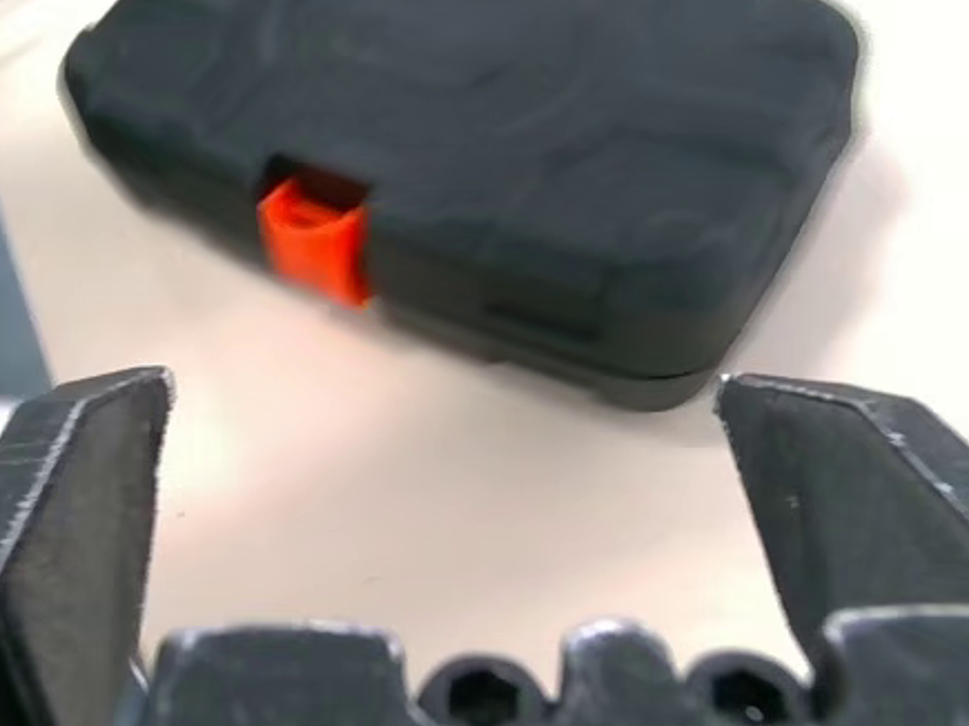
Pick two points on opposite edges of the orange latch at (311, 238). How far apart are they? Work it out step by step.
True span: about 3.2 cm
Edge pixels: (259, 215), (359, 259)
Span in pixels = sqrt((359 - 259)^2 + (259 - 215)^2) = 109 px
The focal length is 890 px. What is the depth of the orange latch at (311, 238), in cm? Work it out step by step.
Distance from the camera = focal length * true span / span in pixels = 890 * 3.2 / 109 = 26.1 cm
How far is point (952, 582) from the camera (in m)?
0.063
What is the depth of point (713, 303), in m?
0.216
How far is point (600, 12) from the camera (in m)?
0.265
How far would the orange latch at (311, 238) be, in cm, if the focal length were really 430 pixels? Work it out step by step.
Distance from the camera = focal length * true span / span in pixels = 430 * 3.2 / 109 = 12.6 cm
